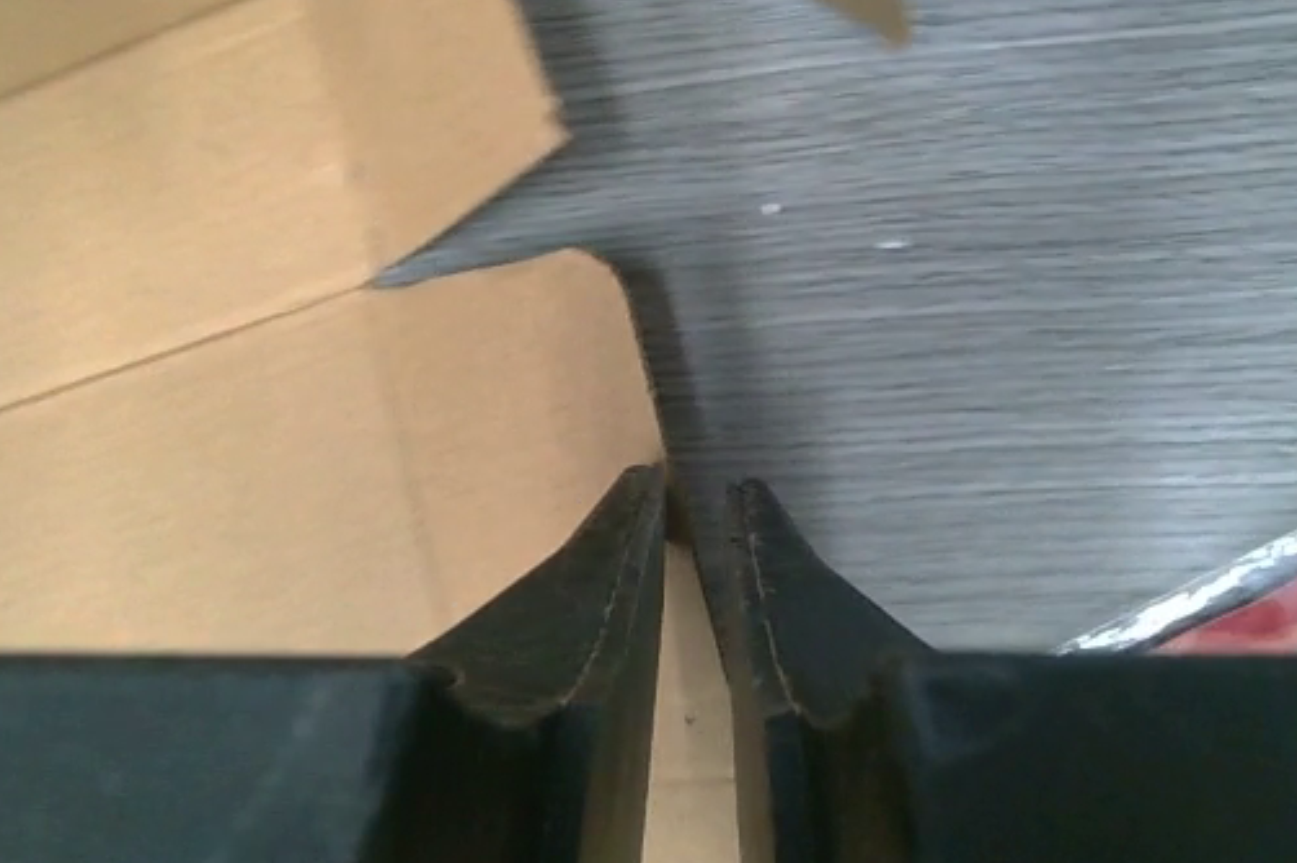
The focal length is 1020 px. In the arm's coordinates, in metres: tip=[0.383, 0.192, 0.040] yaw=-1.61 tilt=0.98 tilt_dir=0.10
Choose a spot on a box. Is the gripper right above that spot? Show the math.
Box: pixel (207, 58)
Spot straight below the gripper: (723, 497)
Gap right in the picture ≈ -0.102 m
Gap up in the picture ≈ 0.084 m
Picture right, in the arm's axes = (cos(yaw), sin(yaw)) = (cos(-1.61), sin(-1.61)) = (-0.039, -0.999)
Picture up, in the arm's axes = (-sin(yaw), cos(yaw)) = (0.999, -0.039)
Move = gap right · picture right + gap up · picture up = -0.102 · (-0.039, -0.999) + 0.084 · (0.999, -0.039) = (0.088, 0.099) m
Target = tip + move = (0.383, 0.192) + (0.088, 0.099) = (0.471, 0.291) m
Length of the move = √(0.088² + 0.099²) = 0.132 m
Lined up (within 0.02 m)? 0.132 ≥ 0.02, so no
